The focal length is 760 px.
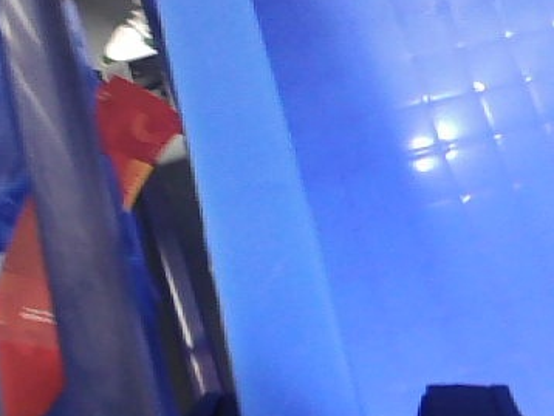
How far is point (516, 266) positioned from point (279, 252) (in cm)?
15.2

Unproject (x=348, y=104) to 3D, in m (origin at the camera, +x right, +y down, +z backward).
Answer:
(0.029, -0.041, -0.303)

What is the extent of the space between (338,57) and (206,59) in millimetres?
143

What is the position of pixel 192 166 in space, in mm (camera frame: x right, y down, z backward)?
(-17, -8, -157)

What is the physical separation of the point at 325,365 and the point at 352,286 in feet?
0.500

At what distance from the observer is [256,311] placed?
0.131 metres

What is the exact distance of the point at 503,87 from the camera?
299 mm

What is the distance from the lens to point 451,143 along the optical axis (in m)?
0.291

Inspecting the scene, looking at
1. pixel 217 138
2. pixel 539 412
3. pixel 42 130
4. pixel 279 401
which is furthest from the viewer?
pixel 42 130

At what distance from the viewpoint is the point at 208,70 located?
176 millimetres

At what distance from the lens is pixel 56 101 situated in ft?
1.379

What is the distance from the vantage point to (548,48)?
305mm

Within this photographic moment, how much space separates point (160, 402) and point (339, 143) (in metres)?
0.136

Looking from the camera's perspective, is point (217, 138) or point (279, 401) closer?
point (279, 401)

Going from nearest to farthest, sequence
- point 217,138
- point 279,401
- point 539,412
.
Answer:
point 279,401 → point 217,138 → point 539,412

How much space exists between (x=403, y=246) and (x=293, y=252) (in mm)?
140

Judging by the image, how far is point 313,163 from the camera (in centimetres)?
29.6

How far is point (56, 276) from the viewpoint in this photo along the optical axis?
0.366m

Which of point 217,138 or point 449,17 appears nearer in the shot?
point 217,138

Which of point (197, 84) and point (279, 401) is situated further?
point (197, 84)

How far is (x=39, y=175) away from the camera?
1.306 feet

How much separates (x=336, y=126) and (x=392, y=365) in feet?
0.323

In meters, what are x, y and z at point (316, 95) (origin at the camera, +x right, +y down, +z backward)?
(0.016, -0.046, -0.308)
